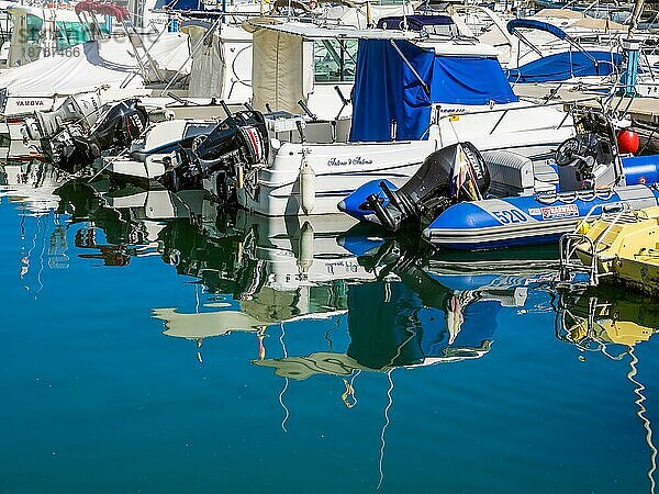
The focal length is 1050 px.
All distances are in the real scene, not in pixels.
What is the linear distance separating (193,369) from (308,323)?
67.7 inches

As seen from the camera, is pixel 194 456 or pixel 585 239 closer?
pixel 194 456

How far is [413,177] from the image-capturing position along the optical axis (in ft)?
45.8

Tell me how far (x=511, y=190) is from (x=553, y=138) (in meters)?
2.48

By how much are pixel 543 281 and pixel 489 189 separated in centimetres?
268

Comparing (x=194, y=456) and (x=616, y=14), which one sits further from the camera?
(x=616, y=14)

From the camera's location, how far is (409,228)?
46.5 feet

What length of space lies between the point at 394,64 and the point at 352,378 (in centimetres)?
830

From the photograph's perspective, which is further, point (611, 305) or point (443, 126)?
point (443, 126)

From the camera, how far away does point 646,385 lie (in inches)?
335

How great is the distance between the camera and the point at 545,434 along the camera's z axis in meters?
7.55

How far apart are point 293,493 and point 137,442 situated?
4.43 feet

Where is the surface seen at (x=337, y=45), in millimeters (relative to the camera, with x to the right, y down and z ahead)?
(150, -3674, 19141)

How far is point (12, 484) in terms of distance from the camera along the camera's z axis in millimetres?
6824

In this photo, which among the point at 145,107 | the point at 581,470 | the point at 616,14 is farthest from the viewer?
the point at 616,14

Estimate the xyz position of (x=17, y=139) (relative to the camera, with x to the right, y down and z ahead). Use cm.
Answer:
(-685, -235, 2302)

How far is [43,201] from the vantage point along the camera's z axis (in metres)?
16.7

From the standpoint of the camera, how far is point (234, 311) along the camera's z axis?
10.8 meters

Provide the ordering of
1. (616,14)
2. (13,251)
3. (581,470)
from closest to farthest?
1. (581,470)
2. (13,251)
3. (616,14)

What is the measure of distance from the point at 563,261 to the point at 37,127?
13615mm

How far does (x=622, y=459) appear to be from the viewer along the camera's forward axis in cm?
715

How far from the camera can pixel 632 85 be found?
2042cm

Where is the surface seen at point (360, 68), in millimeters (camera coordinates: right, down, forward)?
(501, -2858, 16812)
